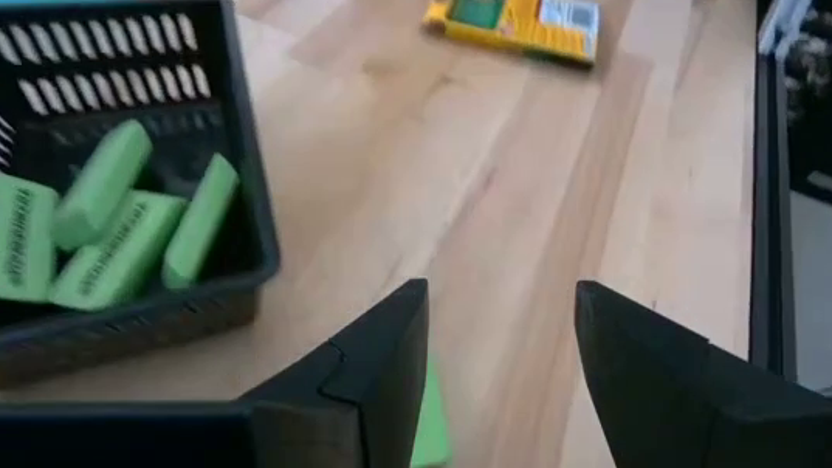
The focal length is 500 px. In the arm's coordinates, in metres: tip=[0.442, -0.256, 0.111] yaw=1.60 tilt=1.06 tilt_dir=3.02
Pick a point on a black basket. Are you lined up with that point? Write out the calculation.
Black basket: at (72, 68)
Spot straight below the gripper: (429, 414)
Gap right in the image ≈ -0.167 m
Gap up in the image ≈ 0.134 m
Image right, in the arm's axes = (cos(yaw), sin(yaw)) = (cos(1.60), sin(1.60)) = (-0.029, 1.000)
Image up, in the arm's axes = (-sin(yaw), cos(yaw)) = (-1.000, -0.029)
Move = gap right * image right + gap up * image up = -0.167 * (-0.029, 1.000) + 0.134 * (-1.000, -0.029) = (-0.129, -0.171) m
Target = tip + move = (0.442, -0.256) + (-0.129, -0.171) = (0.313, -0.427) m
Distance to move = sqrt((-0.129)^2 + (-0.171)^2) = 0.214 m
Lined up (within 0.02 m)? 0.214 >= 0.02, so no
